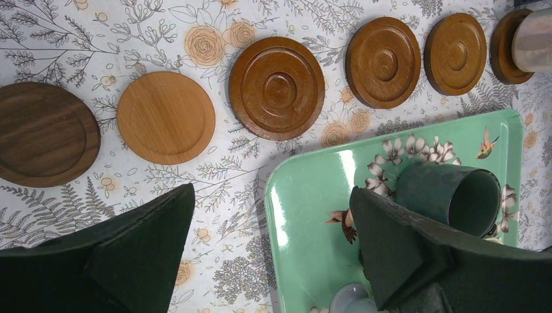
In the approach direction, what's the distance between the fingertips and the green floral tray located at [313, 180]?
4.7 inches
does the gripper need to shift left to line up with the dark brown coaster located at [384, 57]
no
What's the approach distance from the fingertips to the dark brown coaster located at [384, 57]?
9.4 inches
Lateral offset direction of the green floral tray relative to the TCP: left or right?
right
